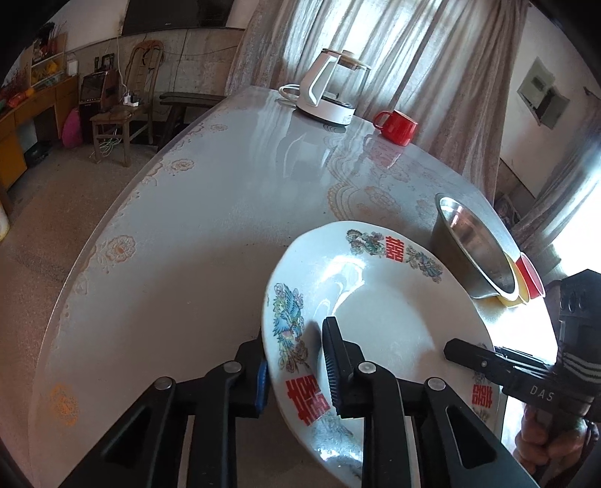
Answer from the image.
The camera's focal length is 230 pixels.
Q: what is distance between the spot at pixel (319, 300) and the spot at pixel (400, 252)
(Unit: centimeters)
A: 9.0 cm
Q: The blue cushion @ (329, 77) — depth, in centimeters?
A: I don't see any blue cushion in this image.
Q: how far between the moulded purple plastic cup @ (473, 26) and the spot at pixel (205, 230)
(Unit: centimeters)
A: I don't see any moulded purple plastic cup in this image.
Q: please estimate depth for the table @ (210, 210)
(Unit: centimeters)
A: 18.3 cm
